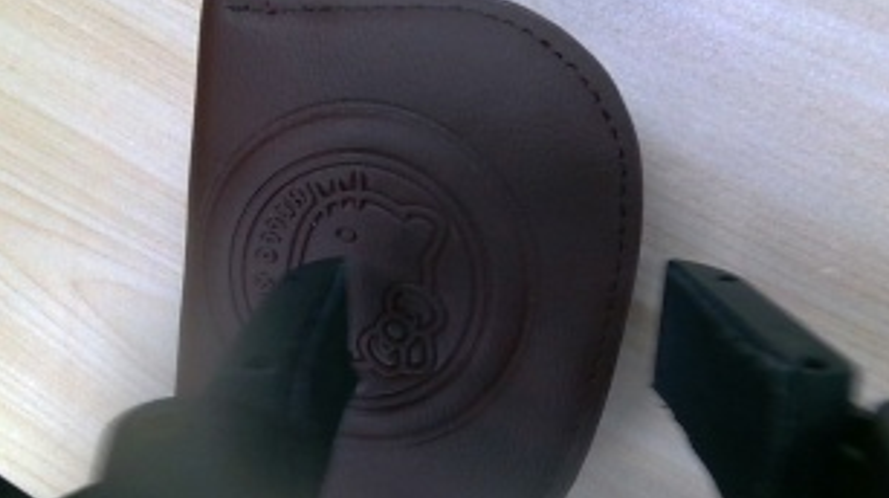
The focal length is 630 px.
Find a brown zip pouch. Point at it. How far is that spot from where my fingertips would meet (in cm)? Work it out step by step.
Where the fingertips would meet: at (497, 302), depth ≈ 11.2 cm
Brown zip pouch: at (415, 140), depth ≈ 10.7 cm
Forward = object depth - fingertip depth = 10.7 - 11.2 = -0.5 cm
Right of the fingertips ≈ -1.4 cm
Down from the fingertips ≈ -2.8 cm
Straight-line distance = √(forward² + right² + down²) = √((-0.5)² + (-1.4)² + (-2.8)²) = 3.2 cm
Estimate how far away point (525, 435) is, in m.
0.114
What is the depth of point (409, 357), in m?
0.115
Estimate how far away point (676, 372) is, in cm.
9.3
